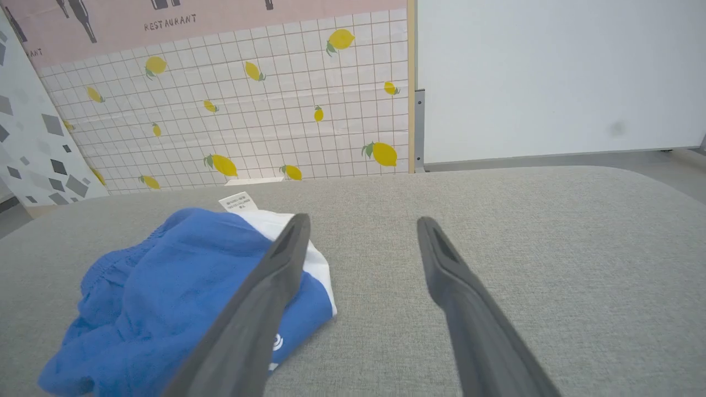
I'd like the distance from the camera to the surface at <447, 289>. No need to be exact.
Roughly 0.08 m.
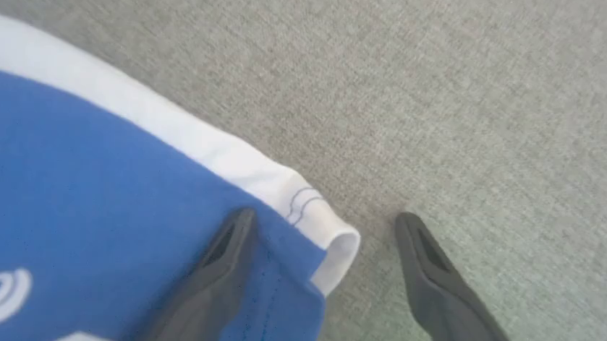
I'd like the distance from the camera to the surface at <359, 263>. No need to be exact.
Roughly 0.10 m.
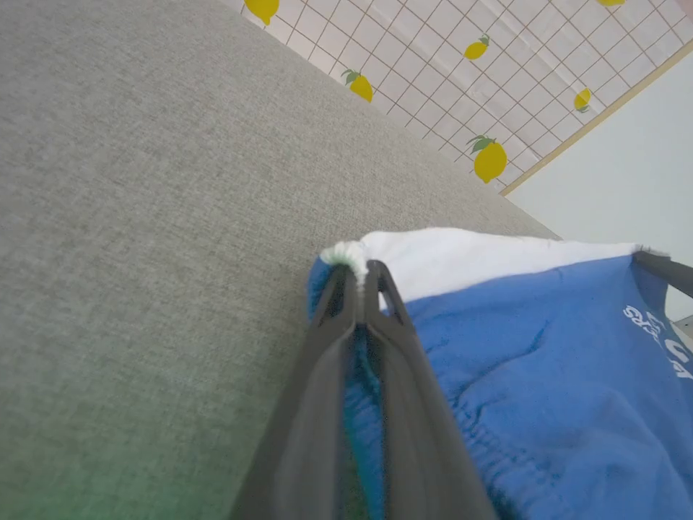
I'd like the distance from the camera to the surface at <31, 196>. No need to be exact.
Roughly 0.09 m.
